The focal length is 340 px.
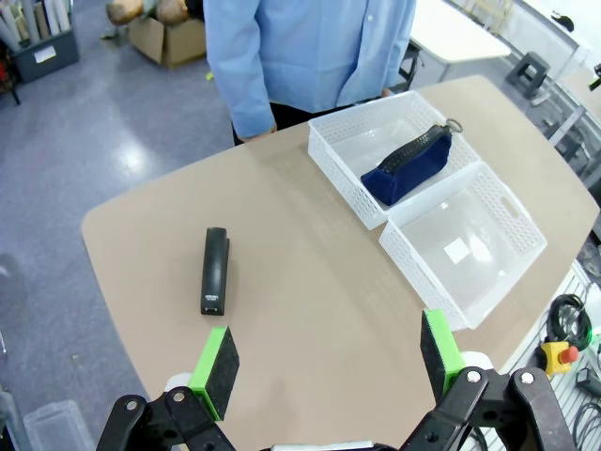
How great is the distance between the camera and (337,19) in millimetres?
541

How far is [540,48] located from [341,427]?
4.251 metres

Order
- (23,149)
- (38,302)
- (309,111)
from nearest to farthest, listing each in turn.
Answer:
(309,111), (38,302), (23,149)

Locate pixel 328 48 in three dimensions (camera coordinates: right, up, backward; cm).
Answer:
(5.0, 35.1, -59.0)

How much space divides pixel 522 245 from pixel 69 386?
1.582 meters

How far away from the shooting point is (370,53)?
0.643m

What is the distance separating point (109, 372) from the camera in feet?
3.688

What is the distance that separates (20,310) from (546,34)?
16.306 ft

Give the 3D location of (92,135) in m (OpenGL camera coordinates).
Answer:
(-1.228, 0.558, -1.681)

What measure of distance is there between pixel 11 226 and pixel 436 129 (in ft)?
6.313

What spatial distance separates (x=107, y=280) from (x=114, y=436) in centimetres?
43.6

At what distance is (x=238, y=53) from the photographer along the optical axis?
535mm

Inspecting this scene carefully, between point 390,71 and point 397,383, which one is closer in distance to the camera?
point 397,383

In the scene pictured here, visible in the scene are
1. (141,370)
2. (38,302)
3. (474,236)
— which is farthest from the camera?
(38,302)

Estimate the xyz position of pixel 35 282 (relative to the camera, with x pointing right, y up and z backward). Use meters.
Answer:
(-1.239, -0.238, -1.225)

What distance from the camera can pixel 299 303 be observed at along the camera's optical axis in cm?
48.8

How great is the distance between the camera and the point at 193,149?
5.677ft

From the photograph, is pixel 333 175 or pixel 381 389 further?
pixel 333 175

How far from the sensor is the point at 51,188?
58.01 inches

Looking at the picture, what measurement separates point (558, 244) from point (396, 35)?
2.013 ft

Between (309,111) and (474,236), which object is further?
(309,111)

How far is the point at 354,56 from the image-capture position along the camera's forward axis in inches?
25.74

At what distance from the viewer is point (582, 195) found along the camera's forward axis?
2.531 feet
